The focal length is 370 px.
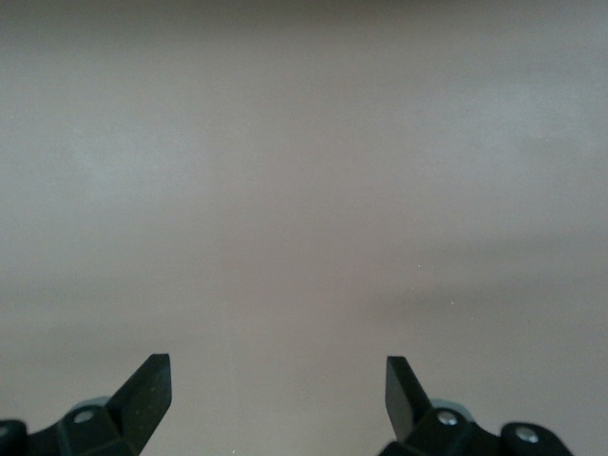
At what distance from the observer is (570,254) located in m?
0.563

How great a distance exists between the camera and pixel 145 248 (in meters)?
0.558

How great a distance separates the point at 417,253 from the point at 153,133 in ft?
1.421

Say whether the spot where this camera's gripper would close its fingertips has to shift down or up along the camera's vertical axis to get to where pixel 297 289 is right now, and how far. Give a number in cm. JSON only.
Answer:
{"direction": "down", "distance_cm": 3.2}

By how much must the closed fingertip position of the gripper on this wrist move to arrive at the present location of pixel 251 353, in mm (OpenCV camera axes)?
(-76, 137, 415)

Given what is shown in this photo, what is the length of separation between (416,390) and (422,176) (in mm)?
469

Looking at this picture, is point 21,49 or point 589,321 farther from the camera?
point 589,321

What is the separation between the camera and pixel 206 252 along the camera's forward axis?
1.834ft

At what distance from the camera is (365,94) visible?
1.748 feet

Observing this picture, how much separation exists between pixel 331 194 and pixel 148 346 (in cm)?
37.2

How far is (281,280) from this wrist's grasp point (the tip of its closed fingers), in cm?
40.3

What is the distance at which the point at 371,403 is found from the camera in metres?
0.590

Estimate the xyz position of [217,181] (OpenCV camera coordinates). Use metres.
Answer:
(-0.133, -0.071, 0.547)

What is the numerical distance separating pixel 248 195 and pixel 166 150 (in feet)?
0.448

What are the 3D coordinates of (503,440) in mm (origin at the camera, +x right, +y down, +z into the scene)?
(53, 57, 98)

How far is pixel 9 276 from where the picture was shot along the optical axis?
0.561m

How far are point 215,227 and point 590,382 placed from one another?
0.646m

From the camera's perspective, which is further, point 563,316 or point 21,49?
point 563,316

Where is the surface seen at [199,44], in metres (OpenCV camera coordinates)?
(-0.154, -0.265, 0.523)

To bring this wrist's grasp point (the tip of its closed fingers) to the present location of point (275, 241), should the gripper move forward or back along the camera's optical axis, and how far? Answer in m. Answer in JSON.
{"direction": "forward", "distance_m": 0.394}

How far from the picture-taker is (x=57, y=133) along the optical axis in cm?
53.6

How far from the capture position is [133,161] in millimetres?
542

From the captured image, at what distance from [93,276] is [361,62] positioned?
1.692 feet

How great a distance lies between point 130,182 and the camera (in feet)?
1.791
